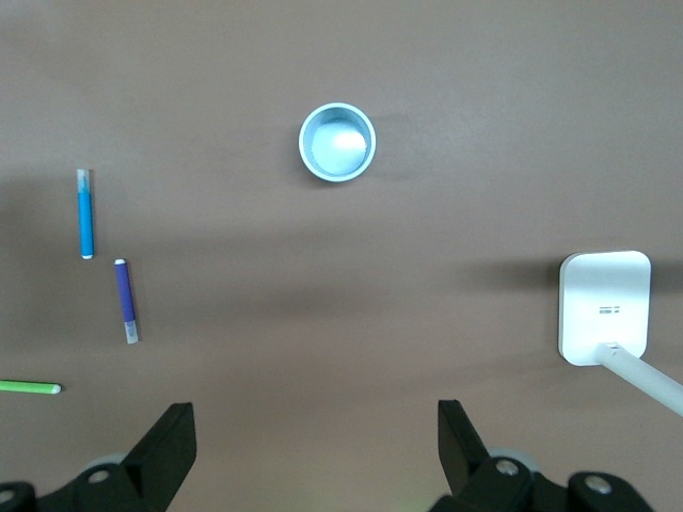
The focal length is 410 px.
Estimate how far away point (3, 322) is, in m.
0.65
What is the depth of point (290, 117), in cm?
57.4
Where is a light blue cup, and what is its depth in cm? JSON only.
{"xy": [337, 143], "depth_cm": 57.4}
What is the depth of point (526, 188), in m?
0.58
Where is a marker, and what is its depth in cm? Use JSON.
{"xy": [120, 266], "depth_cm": 61.3}
